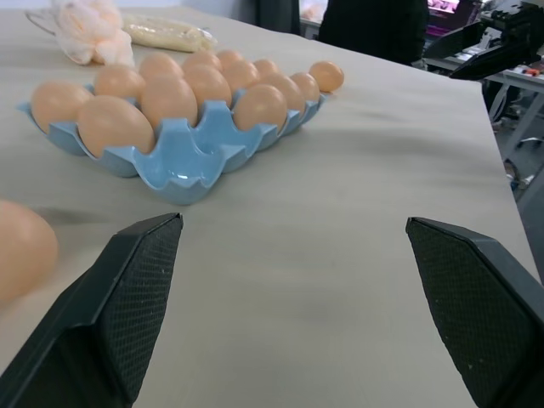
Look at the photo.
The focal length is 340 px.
### How much distance separates the camera from the spot at (99, 56)?
A. 39.7cm B. 18.9cm
A

### In this picture, how far from the camera is the spot at (479, 27)?
A. 97.1cm B. 34.2cm C. 163.7cm D. 57.6cm
B

### If I'm looking through this camera, how far away is the spot at (487, 144)?
A. 40.1cm B. 18.8cm
A

